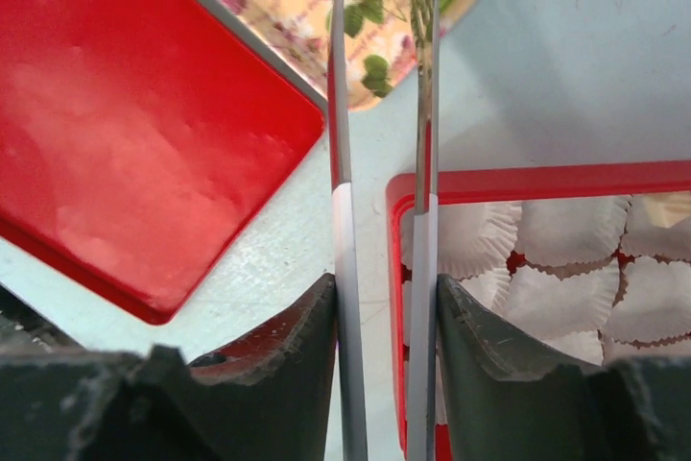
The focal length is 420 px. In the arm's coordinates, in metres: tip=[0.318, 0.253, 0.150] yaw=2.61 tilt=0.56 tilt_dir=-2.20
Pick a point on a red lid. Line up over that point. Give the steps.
Red lid: at (148, 132)
Going straight down, the gripper lands at: (375, 189)
Gap right in the image ≈ -0.143 m
Gap up in the image ≈ 0.042 m
Image right, in the arm's axes = (cos(yaw), sin(yaw)) = (cos(2.61), sin(2.61)) = (-0.862, 0.507)
Image up, in the arm's axes = (-sin(yaw), cos(yaw)) = (-0.507, -0.862)
Move = gap right × image right + gap up × image up = -0.143 × (-0.862, 0.507) + 0.042 × (-0.507, -0.862) = (0.102, -0.109) m
Goal = tip + move = (0.318, 0.253) + (0.102, -0.109) = (0.420, 0.144) m
Distance to move = √(0.102² + (-0.109)²) = 0.149 m
Lined up already (within 0.02 m)? 0.149 ≥ 0.02, so no
